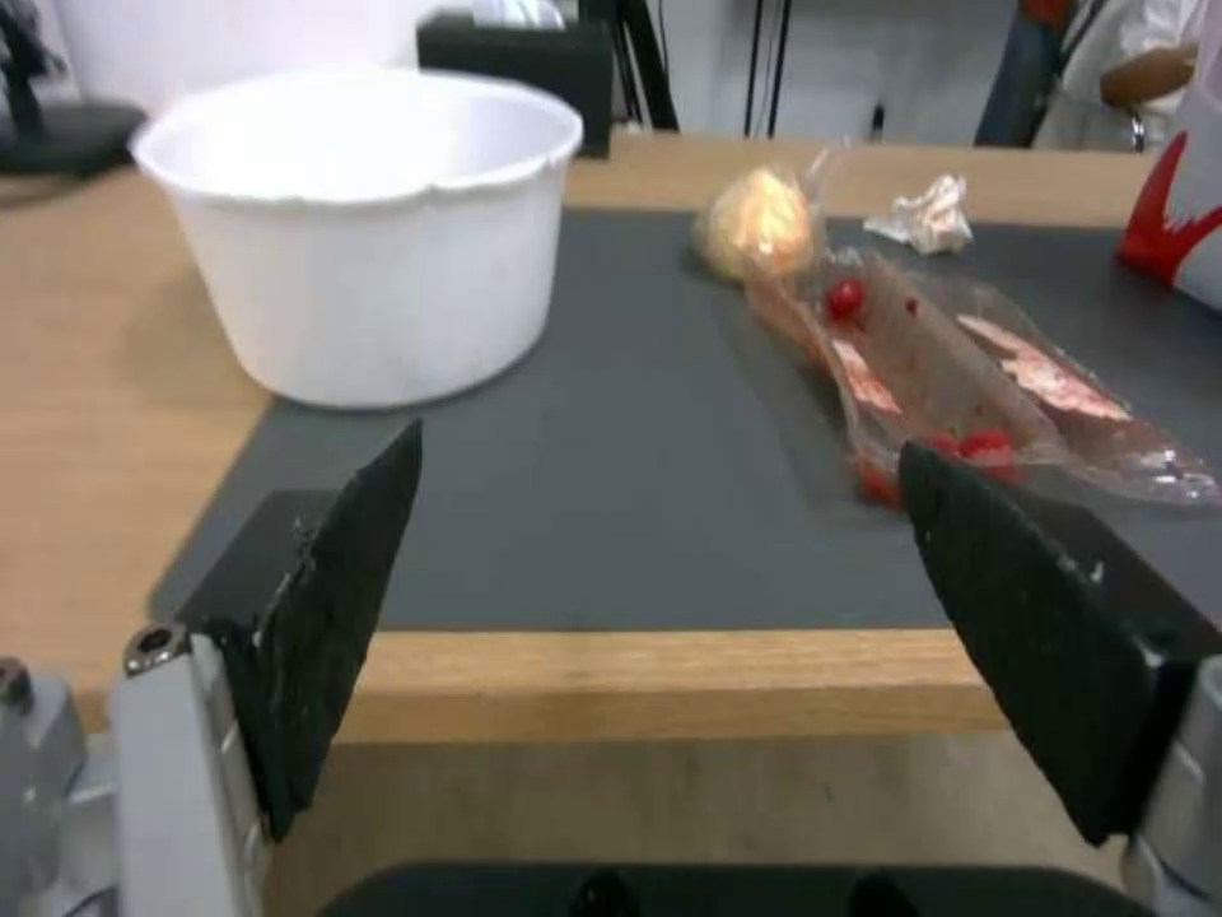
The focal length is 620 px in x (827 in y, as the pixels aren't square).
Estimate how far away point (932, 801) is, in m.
1.049
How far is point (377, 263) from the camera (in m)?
0.276
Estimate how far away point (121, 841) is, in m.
0.058
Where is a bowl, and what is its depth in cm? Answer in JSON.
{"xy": [364, 229], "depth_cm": 26.6}
